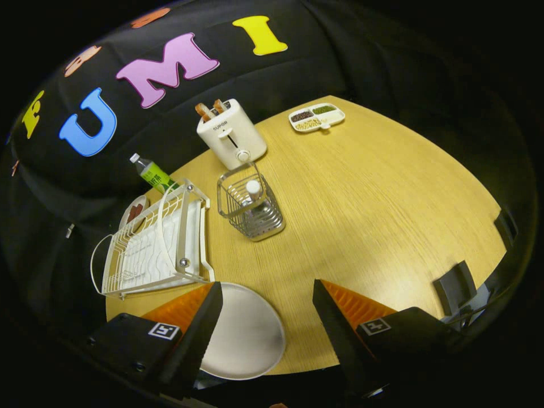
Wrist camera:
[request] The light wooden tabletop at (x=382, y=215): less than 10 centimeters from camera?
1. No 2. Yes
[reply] 1
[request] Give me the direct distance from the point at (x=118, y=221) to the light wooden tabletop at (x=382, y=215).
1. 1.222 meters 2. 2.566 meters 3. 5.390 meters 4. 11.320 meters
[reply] 1
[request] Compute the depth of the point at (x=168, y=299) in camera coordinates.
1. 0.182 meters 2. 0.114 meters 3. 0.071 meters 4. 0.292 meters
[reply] 4
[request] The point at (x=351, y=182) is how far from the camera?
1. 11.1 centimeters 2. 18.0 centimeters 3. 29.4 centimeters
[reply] 3
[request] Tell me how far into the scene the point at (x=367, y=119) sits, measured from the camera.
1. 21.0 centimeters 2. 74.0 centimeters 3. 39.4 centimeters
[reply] 3
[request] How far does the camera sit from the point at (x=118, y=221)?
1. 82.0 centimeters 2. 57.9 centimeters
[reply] 1
